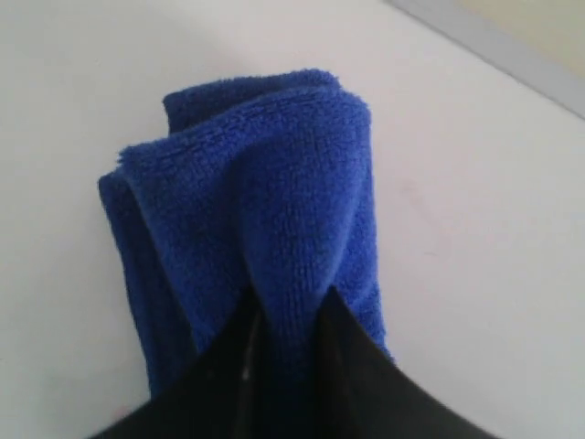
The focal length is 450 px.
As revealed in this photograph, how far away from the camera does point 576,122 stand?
0.567 ft

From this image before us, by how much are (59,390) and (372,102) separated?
134 mm

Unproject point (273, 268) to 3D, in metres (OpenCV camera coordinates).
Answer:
(-0.004, 0.014, 0.097)

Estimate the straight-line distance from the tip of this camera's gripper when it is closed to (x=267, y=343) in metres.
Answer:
0.02

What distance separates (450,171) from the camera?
0.16 metres

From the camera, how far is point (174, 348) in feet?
0.41

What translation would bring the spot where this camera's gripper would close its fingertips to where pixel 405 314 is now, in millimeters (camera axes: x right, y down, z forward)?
(39, 6, 31)

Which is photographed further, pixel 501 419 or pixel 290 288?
pixel 501 419

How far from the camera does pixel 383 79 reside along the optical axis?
16.3cm

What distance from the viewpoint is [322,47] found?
6.36 inches

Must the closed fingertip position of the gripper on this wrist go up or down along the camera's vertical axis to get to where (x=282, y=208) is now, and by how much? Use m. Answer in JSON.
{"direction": "up", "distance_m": 0.030}

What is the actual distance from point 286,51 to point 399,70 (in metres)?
0.04

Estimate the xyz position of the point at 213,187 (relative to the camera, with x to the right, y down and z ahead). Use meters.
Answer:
(-0.018, -0.003, 0.105)

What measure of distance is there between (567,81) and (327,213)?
0.13m

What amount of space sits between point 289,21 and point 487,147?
8.5 cm

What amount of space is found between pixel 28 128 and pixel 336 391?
0.398ft

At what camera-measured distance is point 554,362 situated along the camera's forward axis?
157 mm

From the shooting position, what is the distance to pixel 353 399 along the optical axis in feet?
0.24

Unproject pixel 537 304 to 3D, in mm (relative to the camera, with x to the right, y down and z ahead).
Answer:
(86, 36, 159)

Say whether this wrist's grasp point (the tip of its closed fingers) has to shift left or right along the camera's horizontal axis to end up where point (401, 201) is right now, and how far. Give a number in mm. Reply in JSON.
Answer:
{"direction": "right", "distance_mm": 39}

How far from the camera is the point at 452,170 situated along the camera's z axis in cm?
16.2

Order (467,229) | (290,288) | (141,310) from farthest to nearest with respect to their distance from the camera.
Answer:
(467,229) > (141,310) > (290,288)

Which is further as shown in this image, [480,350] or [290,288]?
[480,350]

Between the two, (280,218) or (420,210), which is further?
(420,210)

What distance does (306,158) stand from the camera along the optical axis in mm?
100

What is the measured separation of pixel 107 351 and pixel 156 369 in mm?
19

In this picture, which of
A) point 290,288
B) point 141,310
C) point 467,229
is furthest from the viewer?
point 467,229
